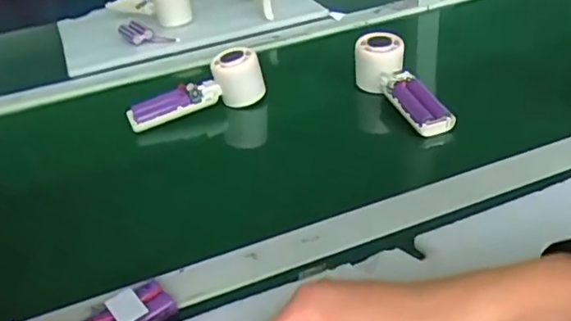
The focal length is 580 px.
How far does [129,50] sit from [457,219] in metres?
0.57

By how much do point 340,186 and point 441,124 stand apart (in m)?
0.19

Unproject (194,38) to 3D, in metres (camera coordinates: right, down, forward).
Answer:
(-0.136, -0.183, 0.869)

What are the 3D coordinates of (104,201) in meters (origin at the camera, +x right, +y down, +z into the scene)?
(-0.213, 0.049, 0.678)

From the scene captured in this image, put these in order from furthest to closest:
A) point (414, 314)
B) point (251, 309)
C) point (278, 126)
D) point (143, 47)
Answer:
1. point (143, 47)
2. point (278, 126)
3. point (251, 309)
4. point (414, 314)

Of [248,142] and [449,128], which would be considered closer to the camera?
[449,128]

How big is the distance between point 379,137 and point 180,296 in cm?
36.1

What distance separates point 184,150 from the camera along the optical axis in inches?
27.38

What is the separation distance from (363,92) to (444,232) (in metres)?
0.28

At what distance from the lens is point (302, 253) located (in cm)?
46.6

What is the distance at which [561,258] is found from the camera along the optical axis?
0.30m

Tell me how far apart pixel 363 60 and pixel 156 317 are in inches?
15.76

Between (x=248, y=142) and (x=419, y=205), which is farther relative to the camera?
(x=248, y=142)

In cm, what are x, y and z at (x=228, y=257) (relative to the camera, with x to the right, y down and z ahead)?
(-4.6, 7.9, 46.9)

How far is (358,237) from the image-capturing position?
476 millimetres

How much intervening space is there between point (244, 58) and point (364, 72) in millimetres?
143

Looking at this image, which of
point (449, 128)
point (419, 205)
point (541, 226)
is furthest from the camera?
point (449, 128)

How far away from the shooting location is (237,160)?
0.72 m

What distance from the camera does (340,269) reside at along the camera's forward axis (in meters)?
0.43

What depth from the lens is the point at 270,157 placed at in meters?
0.73

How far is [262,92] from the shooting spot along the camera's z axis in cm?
69.6

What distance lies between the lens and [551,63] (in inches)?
27.05

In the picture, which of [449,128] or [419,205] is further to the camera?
[449,128]
